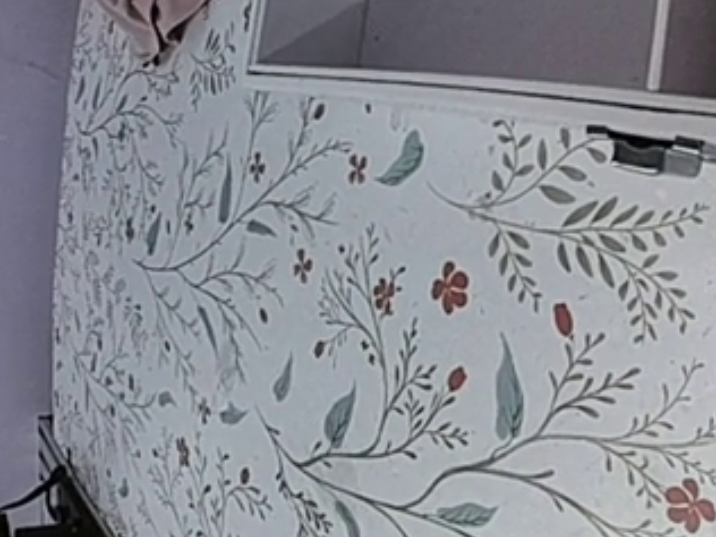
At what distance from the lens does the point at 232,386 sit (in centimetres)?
38.1

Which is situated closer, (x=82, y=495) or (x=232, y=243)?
(x=232, y=243)

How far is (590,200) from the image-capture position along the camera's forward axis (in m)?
0.199

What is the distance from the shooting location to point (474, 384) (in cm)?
23.8

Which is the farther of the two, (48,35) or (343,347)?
(48,35)

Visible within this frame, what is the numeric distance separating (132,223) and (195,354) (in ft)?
0.446

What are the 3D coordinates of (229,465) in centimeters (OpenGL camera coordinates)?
(-6.6, -10.1, -38.6)

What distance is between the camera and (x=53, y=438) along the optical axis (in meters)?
0.744

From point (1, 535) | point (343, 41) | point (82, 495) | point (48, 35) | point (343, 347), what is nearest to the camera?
point (343, 41)

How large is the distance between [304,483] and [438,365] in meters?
0.106

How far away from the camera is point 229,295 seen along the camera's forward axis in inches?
15.03

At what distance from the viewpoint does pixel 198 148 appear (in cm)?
41.7

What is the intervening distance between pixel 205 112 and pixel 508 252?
0.783 feet

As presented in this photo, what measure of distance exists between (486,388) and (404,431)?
4.5 cm

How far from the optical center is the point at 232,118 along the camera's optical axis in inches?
15.11

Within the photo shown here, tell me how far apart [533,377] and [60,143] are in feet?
2.176

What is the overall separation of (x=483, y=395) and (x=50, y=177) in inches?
25.40

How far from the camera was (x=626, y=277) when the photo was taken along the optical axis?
19.1 cm

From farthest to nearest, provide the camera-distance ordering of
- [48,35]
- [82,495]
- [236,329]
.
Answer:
1. [48,35]
2. [82,495]
3. [236,329]

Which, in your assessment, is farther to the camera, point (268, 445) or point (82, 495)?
point (82, 495)

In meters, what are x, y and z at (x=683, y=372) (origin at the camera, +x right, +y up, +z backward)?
(0.079, -0.026, -0.176)

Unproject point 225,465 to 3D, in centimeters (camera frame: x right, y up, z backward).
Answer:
(-6.9, -10.3, -39.1)

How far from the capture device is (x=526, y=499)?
219 mm
